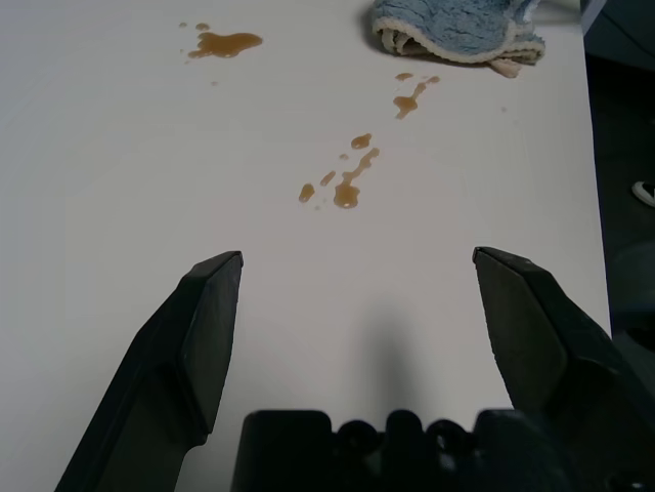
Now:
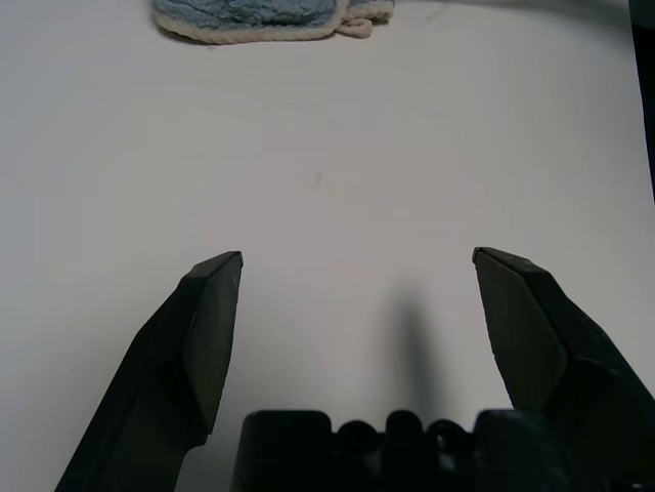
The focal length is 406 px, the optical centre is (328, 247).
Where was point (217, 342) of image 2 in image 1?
on the gripper
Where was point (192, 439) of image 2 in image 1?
on the gripper
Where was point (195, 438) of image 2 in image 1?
on the gripper
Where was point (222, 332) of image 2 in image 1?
on the gripper
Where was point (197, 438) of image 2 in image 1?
on the gripper
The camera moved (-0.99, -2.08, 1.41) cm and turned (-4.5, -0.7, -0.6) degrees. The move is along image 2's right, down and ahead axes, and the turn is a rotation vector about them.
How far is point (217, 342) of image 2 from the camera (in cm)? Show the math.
Same point in image 1: it moves with the camera, so can't triangulate
Estimated depth ~ 9.9 cm
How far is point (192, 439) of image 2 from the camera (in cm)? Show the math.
Same point in image 1: it moves with the camera, so can't triangulate
Estimated depth ~ 8.9 cm
